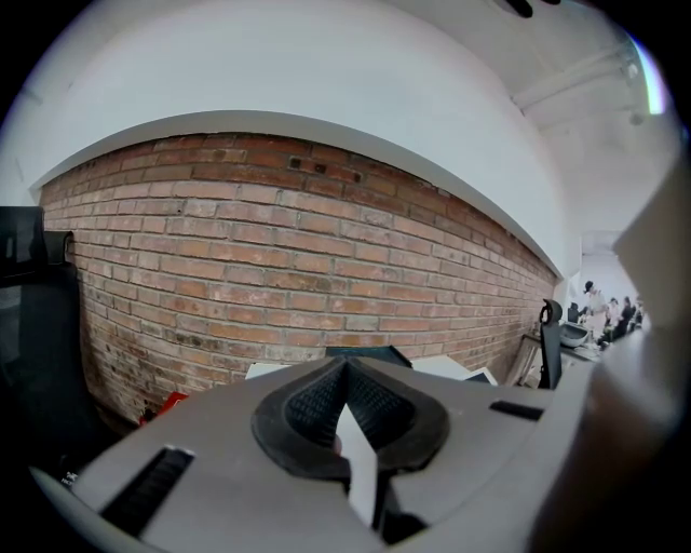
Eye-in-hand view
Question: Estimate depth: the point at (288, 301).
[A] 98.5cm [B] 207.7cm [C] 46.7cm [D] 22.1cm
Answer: [C]

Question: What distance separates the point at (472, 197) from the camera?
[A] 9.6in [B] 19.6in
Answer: [B]

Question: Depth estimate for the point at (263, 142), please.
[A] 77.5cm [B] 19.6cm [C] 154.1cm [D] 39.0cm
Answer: [D]

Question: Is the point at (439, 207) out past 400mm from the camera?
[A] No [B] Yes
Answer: [B]

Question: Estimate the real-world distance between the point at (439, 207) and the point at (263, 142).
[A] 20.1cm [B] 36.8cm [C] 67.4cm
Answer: [C]

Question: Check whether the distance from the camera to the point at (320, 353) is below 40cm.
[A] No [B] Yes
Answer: [A]

